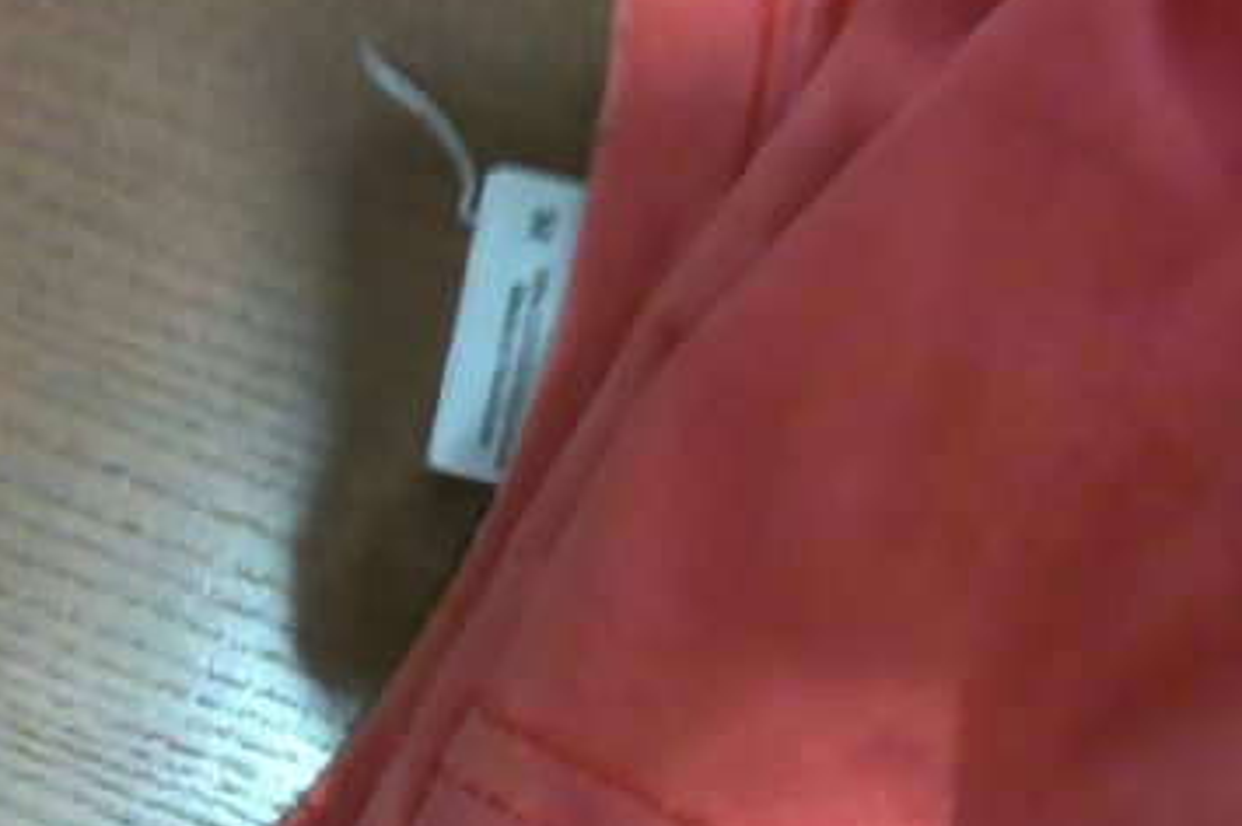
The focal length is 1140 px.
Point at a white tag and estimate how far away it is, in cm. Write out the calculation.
Location: (533, 204)
Edges: (475, 479), (537, 174)
Apparent span = sqrt((537 - 475)**2 + (479 - 174)**2) = 311 px
Actual span ~ 3.2 cm
Distance from the camera = focal length * actual span / apparent span = 1140 * 3.2 / 311 = 11.7 cm
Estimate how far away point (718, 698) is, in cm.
10.6
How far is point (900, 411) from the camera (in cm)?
10.2
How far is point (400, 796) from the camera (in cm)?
11.4
